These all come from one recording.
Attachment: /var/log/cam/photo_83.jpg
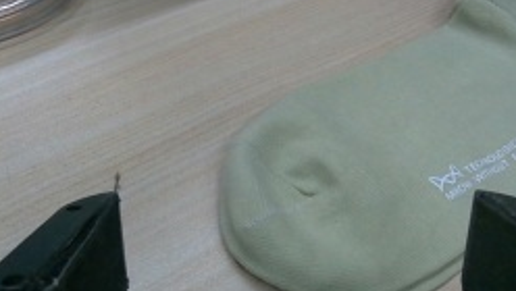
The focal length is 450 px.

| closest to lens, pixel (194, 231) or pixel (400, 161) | Pixel (194, 231). |
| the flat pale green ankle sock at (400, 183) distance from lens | 15.2 cm. |
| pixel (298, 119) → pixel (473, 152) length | 6.4 cm. |
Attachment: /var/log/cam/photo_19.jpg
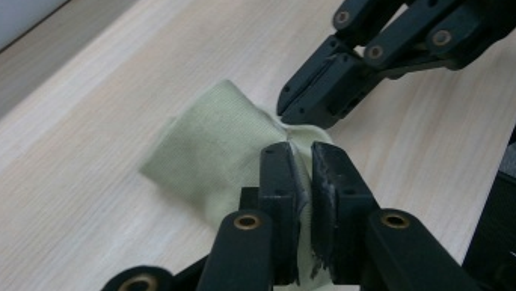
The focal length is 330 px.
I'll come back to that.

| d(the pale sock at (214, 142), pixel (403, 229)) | 5.6 cm. |
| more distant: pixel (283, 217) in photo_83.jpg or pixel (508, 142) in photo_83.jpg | Pixel (508, 142) in photo_83.jpg. |
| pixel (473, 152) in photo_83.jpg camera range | 16.3 cm. |
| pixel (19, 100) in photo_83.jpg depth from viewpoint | 16.0 cm. |
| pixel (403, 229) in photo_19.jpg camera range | 6.1 cm. |
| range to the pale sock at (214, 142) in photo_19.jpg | 9.6 cm. |
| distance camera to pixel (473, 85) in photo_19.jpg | 17.8 cm. |
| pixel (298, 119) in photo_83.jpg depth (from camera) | 16.5 cm. |
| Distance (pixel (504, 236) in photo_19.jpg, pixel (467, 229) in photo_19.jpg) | 25.6 cm. |
